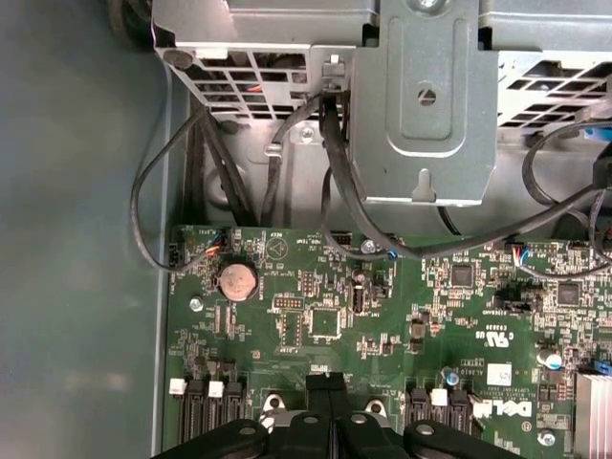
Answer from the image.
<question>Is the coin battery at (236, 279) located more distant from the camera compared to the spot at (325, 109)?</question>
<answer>Yes.</answer>
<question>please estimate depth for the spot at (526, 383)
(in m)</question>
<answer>Roughly 0.205 metres.</answer>
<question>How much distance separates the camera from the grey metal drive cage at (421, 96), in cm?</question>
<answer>Roughly 12.8 centimetres from the viewpoint.</answer>
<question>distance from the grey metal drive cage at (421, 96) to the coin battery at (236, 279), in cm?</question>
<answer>Around 13.0 centimetres, point to point.</answer>
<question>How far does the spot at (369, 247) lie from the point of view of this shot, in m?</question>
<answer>About 0.209 metres.</answer>
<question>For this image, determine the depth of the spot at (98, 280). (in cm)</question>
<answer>It's about 15.0 centimetres away.</answer>
